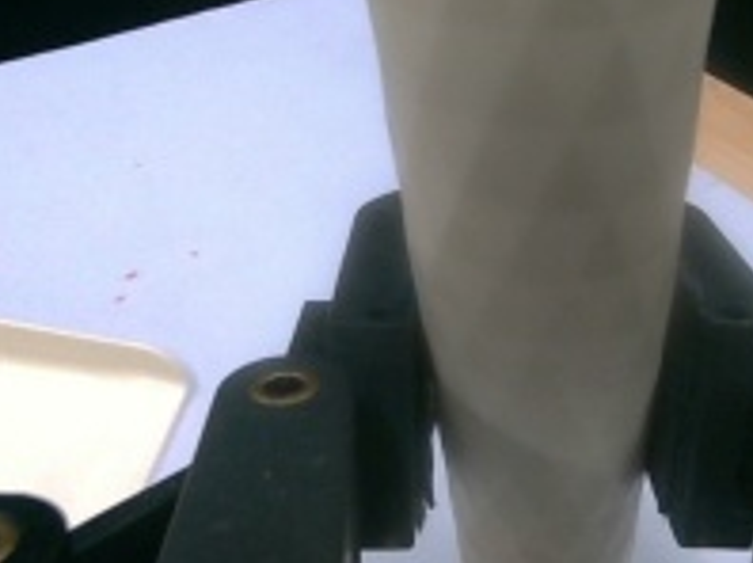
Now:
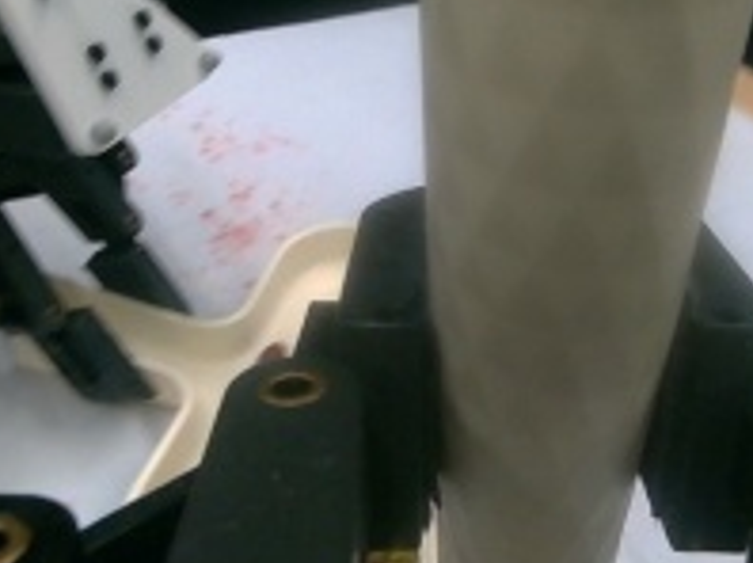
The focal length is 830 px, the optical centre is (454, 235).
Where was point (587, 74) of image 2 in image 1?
moved
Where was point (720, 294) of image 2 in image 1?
on the gripper
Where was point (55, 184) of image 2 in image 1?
out of view
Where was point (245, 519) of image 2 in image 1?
on the gripper
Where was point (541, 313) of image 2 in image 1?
moved
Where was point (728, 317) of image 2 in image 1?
on the gripper
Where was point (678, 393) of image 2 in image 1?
on the gripper
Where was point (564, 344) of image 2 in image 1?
moved
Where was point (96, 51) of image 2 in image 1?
out of view
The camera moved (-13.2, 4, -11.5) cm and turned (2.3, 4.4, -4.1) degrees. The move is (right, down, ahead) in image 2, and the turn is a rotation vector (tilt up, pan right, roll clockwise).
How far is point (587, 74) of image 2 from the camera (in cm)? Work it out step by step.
Match in image 1: it moved, so can't triangulate
Estimated depth: about 5.6 cm
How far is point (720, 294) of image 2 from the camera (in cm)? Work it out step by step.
Match in image 1: it moves with the camera, so can't triangulate
Estimated depth: about 8.1 cm
